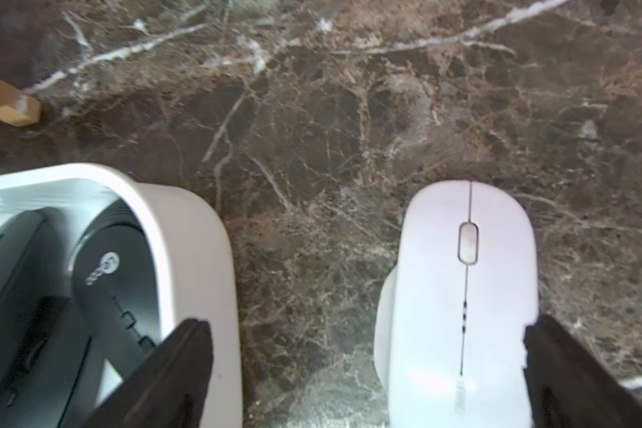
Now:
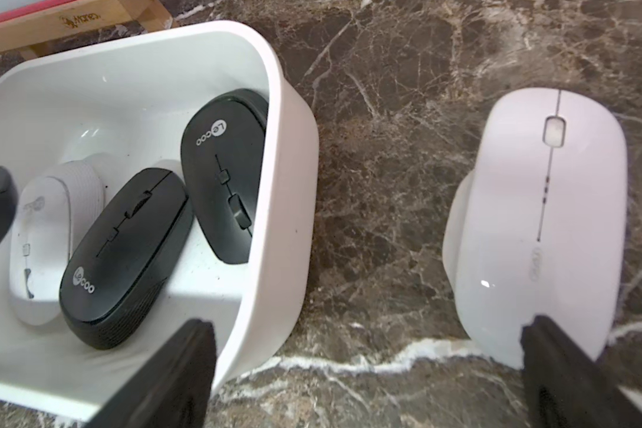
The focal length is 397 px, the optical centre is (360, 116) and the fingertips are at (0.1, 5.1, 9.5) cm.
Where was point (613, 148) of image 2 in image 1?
[524, 252]
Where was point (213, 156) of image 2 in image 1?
[111, 298]
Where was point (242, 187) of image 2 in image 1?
[151, 327]
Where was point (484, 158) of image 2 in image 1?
[404, 274]
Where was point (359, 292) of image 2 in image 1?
[298, 401]
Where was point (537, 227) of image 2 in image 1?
[459, 359]
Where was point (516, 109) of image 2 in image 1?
[430, 211]
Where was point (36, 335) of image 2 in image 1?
out of view
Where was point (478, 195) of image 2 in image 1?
[402, 322]
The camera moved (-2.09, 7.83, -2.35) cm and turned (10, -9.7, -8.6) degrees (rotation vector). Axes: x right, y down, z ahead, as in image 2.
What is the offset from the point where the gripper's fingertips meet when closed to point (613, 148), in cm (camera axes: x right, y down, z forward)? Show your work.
In image 1: (524, 252)
Lens distortion: small
Without the rotation = (524, 252) rotated by (-10, 9.7, 8.6) degrees = (596, 386)
Disparity in y = 386 − 148 = 238 px
Pixels from centre = 386 − 116 = 270 px
Depth = (focal length × move down − pixels from centre × move ahead) / disparity = (397 × 7.83 − 270 × (-2.35)) / 238 = (3108.51 − (-634.5)) / 238 = 3743.01 / 238 = 15.7 cm
Right of the camera = (x − centre x) × depth / focal length = (613 − 360) × 15.7 / 397 = 10.0 cm
Down from the camera = (y − centre y) × depth / focal length = (148 − 116) × 15.7 / 397 = 1.3 cm
From the fingertips = (right, down, depth) − fingertips = (10.0, 1.3, 15.7) − (0.1, 5.1, 9.5) = (9.9, -3.8, 6.2) cm
If I closed now, would that point be between the fingertips? no
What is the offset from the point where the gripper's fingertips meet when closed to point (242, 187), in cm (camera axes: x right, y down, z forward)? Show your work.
In image 1: (151, 327)
Lens distortion: small
Without the rotation = (151, 327) rotated by (-10, 9.7, 8.6) degrees = (180, 372)
Disparity in y = 372 − 187 = 185 px
Pixels from centre = 372 − 116 = 256 px
Depth = (focal length × move down − pixels from centre × move ahead) / disparity = (397 × 7.83 − 256 × (-2.35)) / 185 = (3108.51 − (-601.6)) / 185 = 3710.11 / 185 = 20.1 cm
Right of the camera ≈ -6.0 cm
Down from the camera ≈ 3.4 cm
From the fingertips = (right, down, depth) − fingertips = (-6.0, 3.4, 20.1) − (0.1, 5.1, 9.5) = (-6.1, -1.7, 10.6) cm
If I closed now, would that point be between the fingertips? no
